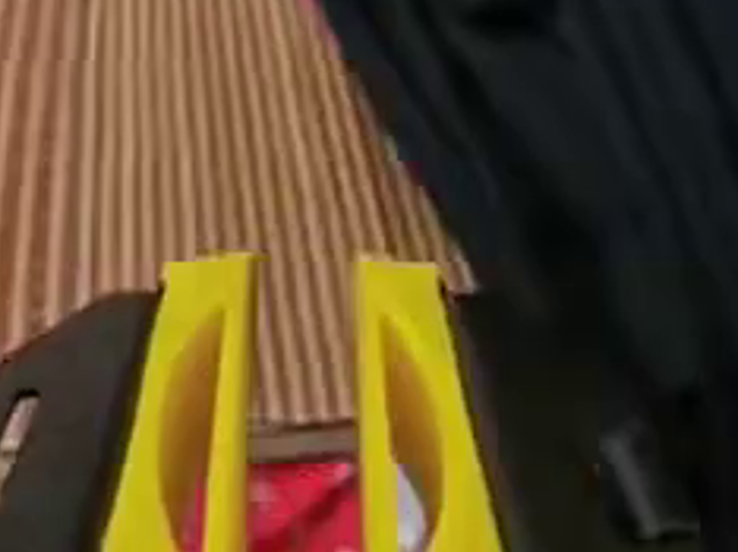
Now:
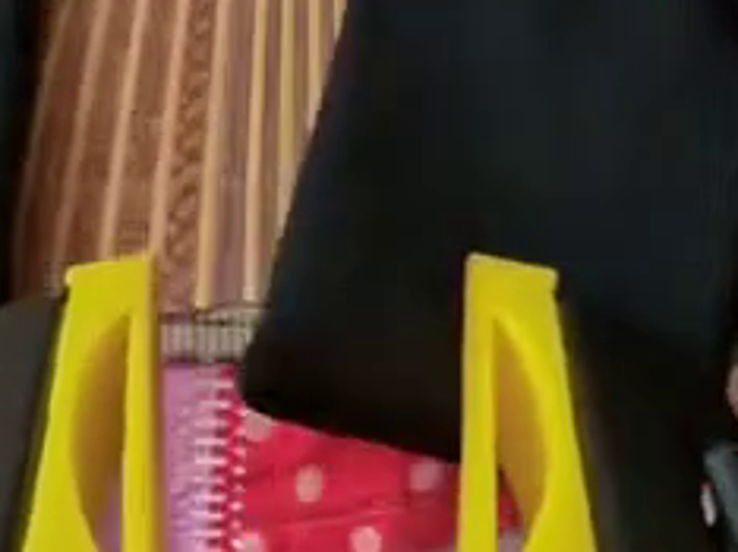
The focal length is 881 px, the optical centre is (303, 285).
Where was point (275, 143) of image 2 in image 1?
hidden
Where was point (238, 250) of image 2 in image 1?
hidden
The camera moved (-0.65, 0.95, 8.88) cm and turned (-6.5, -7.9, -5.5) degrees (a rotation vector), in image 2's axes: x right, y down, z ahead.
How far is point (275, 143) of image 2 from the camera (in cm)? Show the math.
Same point in image 1: hidden, so can't triangulate
Depth ≈ 23.7 cm
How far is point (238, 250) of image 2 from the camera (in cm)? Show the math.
Same point in image 1: hidden, so can't triangulate
Depth ≈ 22.2 cm
